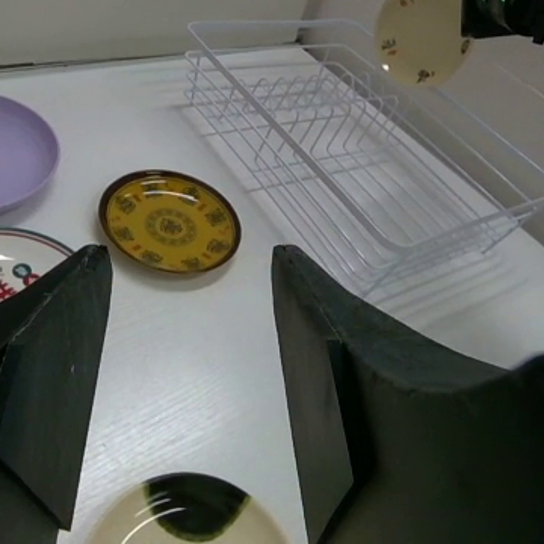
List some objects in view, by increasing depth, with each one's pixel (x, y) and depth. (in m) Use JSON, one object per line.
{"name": "cream and black plate", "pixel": [176, 508], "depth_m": 0.410}
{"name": "brown patterned plate", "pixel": [165, 221], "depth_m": 0.628}

